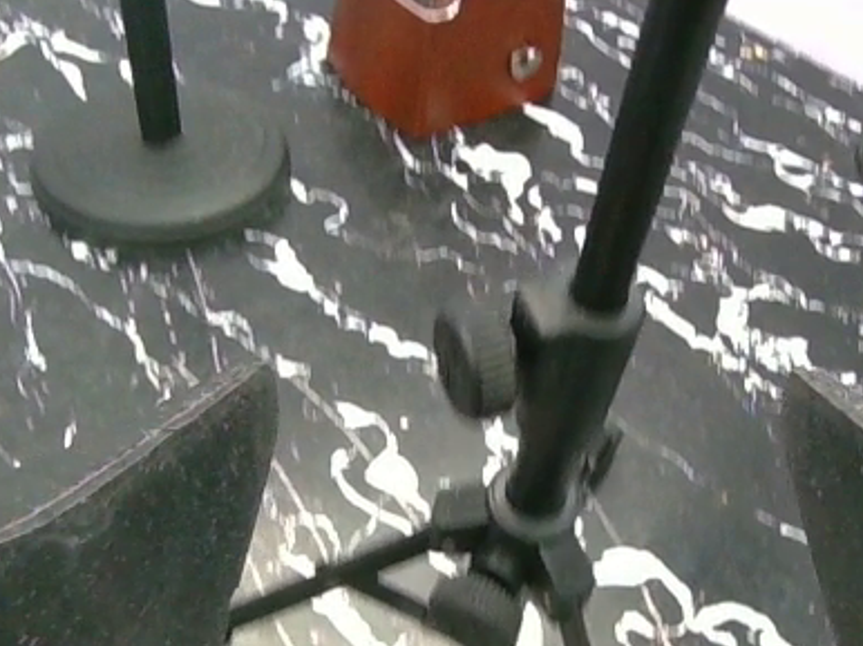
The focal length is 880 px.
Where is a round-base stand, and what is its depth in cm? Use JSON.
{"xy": [117, 191], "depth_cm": 36.3}
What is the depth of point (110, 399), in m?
0.312
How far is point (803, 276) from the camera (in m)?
0.430
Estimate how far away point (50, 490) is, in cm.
9.0
